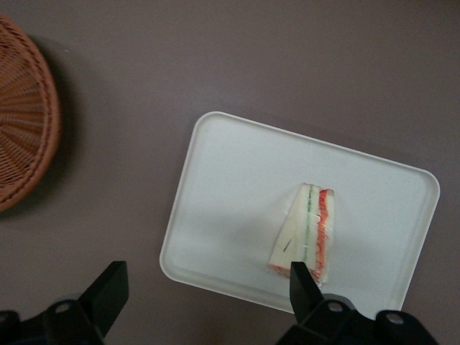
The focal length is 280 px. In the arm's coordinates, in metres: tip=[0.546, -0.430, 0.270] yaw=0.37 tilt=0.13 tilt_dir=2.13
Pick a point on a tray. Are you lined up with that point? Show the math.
Tray: pixel (246, 167)
Where the gripper would land: (227, 203)
Error right in the image: about 0.030 m
Error up in the image: about 0.055 m
Image right, in the arm's axes = (cos(yaw), sin(yaw)) = (cos(0.37), sin(0.37)) = (0.932, 0.362)
Image up, in the arm's axes = (-sin(yaw), cos(yaw)) = (-0.362, 0.932)
Move = error right * image right + error up * image up = 0.030 * (0.932, 0.362) + 0.055 * (-0.362, 0.932) = (0.008, 0.062) m
Target = tip + move = (0.546, -0.430) + (0.008, 0.062) = (0.554, -0.368) m
Length of the move = sqrt(0.008^2 + 0.062^2) = 0.063 m
Lined up (within 0.02 m)? 0.063 >= 0.02, so no
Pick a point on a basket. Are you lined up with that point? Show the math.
Basket: pixel (29, 104)
Where the gripper would land: (227, 203)
Error right in the image: about -0.288 m
Error up in the image: about 0.151 m
Image right, in the arm's axes = (cos(yaw), sin(yaw)) = (cos(0.37), sin(0.37)) = (0.932, 0.362)
Image up, in the arm's axes = (-sin(yaw), cos(yaw)) = (-0.362, 0.932)
Move = error right * image right + error up * image up = -0.288 * (0.932, 0.362) + 0.151 * (-0.362, 0.932) = (-0.323, 0.036) m
Target = tip + move = (0.546, -0.430) + (-0.323, 0.036) = (0.223, -0.394) m
Length of the move = sqrt((-0.323)^2 + 0.036^2) = 0.325 m
Lined up (within 0.02 m)? 0.325 >= 0.02, so no
